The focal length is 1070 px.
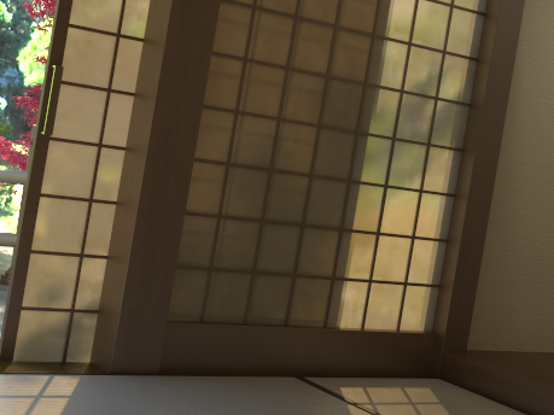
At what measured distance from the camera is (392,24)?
553 cm

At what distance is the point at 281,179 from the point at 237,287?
22.3 inches

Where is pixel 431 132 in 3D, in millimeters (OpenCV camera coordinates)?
(815, -406, 5812)

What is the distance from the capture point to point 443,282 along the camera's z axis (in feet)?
19.7

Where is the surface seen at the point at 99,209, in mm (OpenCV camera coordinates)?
(-796, 11, 4786)

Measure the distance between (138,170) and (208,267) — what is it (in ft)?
2.12

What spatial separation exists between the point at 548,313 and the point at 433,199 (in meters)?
1.21

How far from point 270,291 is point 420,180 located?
1090mm

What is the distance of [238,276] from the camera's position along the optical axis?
519cm

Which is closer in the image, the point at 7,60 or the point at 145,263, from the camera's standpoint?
the point at 145,263

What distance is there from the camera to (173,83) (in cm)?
467

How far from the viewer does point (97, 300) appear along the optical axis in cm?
485

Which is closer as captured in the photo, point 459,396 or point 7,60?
point 459,396

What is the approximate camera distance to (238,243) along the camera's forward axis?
16.9 feet

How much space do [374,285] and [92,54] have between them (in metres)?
2.02

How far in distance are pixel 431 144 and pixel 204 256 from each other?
151 cm

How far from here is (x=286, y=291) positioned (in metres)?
5.39

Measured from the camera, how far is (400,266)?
19.1 feet

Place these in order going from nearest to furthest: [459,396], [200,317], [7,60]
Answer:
[200,317] < [459,396] < [7,60]

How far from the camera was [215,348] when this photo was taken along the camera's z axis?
5.11 meters

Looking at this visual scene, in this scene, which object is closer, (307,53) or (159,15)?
(159,15)

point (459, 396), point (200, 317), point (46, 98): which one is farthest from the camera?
point (459, 396)

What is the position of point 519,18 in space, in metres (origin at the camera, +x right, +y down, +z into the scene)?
(1.32, -1.03, 5.96)
